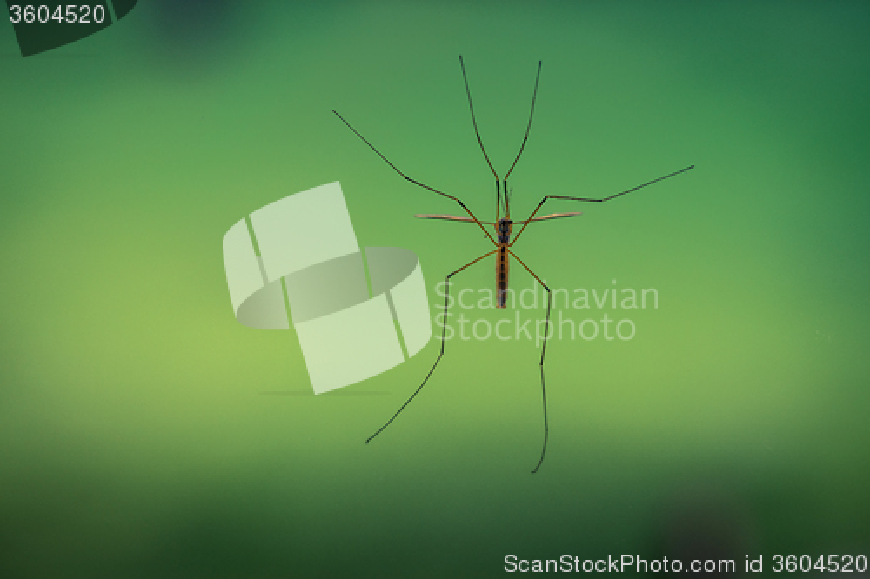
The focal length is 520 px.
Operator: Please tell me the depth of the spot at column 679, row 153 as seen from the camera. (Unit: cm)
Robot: 8.9 centimeters
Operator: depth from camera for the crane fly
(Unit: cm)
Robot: 8.6 centimeters
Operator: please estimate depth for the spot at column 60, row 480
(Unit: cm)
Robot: 9.0 centimeters
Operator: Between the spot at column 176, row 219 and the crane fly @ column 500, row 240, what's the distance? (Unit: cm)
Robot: 5.5 centimeters
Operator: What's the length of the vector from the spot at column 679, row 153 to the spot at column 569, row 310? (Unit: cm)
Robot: 3.3 centimeters
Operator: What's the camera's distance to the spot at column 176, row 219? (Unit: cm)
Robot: 9.0 centimeters
